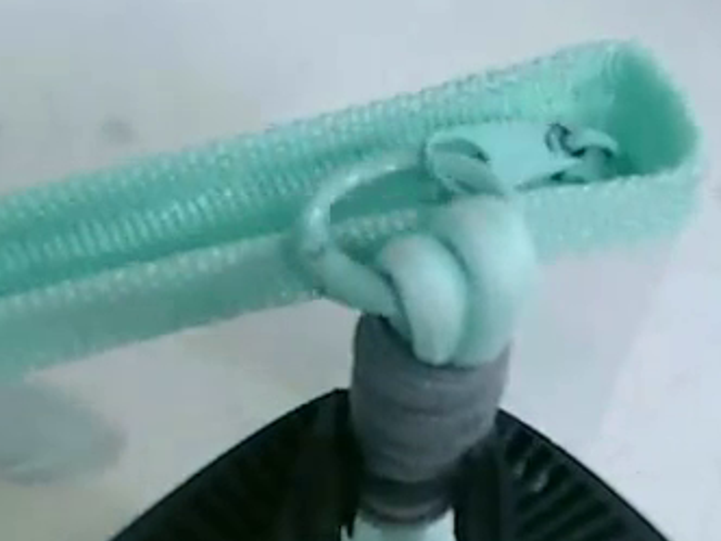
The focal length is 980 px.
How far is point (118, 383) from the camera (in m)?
0.300
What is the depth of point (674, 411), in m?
0.349
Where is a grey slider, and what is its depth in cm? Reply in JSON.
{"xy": [420, 416], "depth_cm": 11.6}
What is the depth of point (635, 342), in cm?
35.5
